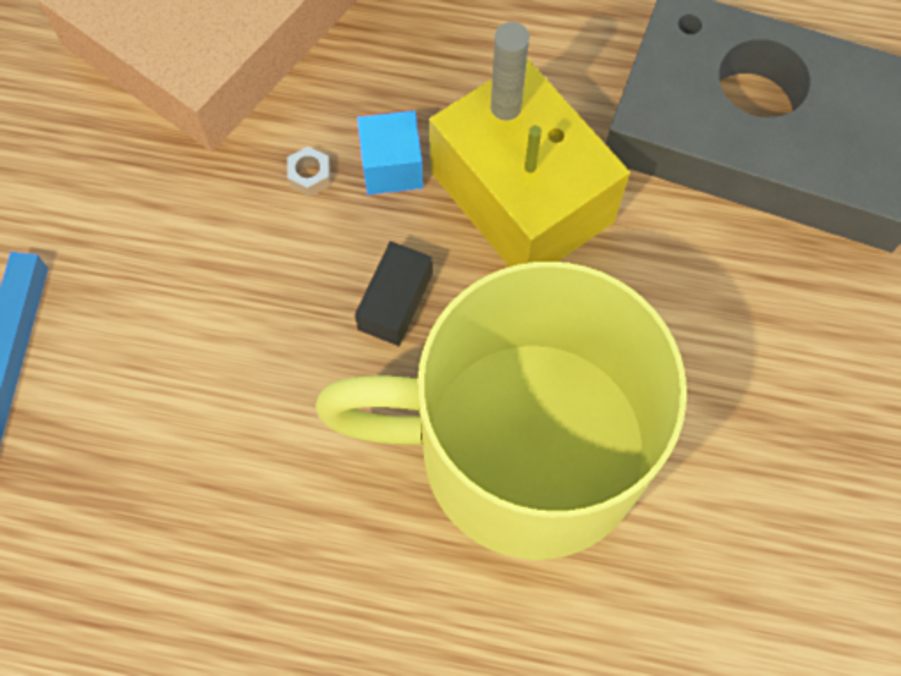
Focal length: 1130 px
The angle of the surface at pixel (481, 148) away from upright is 90 deg.
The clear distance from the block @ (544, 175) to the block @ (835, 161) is 1.4 cm.
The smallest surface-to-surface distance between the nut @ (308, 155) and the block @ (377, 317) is 4.1 cm.
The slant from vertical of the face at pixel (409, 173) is 0 deg.
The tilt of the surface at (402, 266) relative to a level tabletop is 0 deg.
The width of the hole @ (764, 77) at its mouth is 3.6 cm.
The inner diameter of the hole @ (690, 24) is 1.0 cm.
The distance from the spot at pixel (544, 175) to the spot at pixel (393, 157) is 6.2 cm.
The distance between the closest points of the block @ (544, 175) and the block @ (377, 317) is 2.6 cm.
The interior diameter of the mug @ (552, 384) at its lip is 7.9 cm.
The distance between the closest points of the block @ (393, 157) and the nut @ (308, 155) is 1.4 cm.
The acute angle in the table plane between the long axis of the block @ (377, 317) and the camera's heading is 23 deg.
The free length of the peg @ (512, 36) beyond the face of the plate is 4.4 cm.
